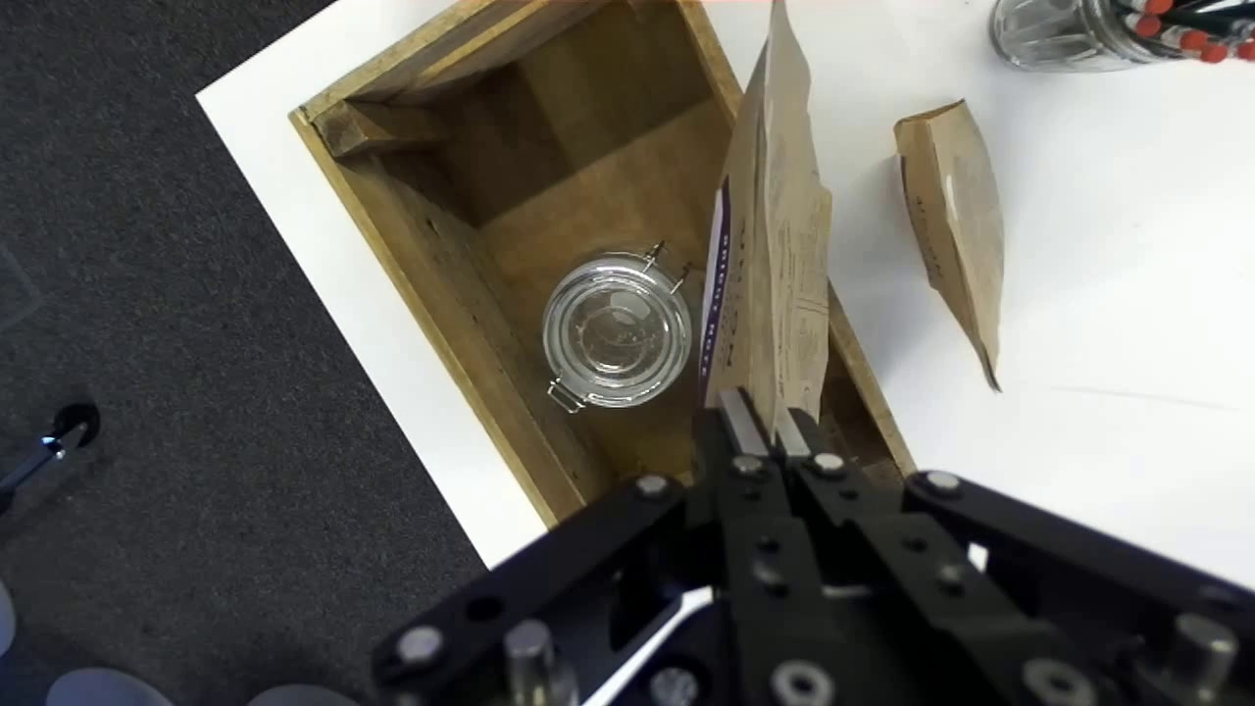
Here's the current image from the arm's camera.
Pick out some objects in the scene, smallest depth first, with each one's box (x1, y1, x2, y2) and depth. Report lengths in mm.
- red-tipped pen: [1153, 25, 1210, 51], 266 mm
- clear glass jar: [990, 0, 1176, 73], 365 mm
- clear glass jar: [542, 243, 692, 414], 416 mm
- wooden box: [292, 0, 910, 525], 489 mm

